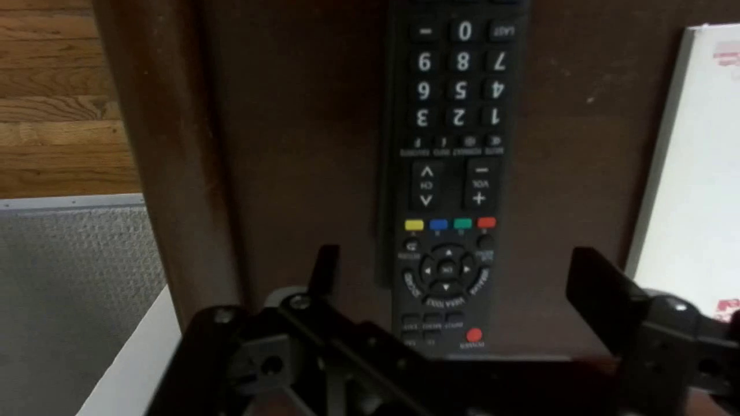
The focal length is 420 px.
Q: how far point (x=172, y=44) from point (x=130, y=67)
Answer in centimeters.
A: Roughly 2.0 cm in a straight line.
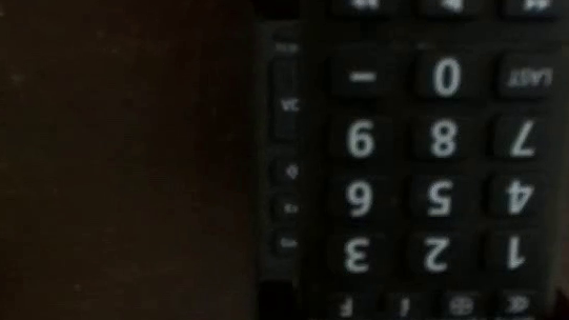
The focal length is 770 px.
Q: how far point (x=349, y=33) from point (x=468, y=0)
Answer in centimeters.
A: Roughly 2.0 cm in a straight line.
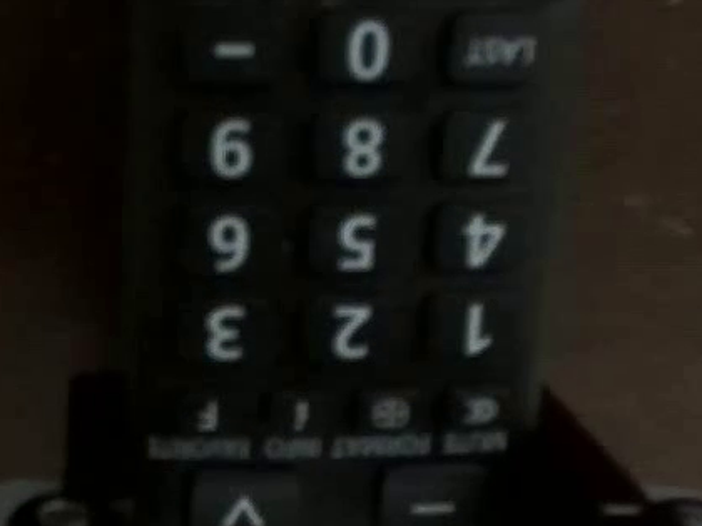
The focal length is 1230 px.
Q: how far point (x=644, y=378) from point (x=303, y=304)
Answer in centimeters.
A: Roughly 9.5 cm in a straight line.
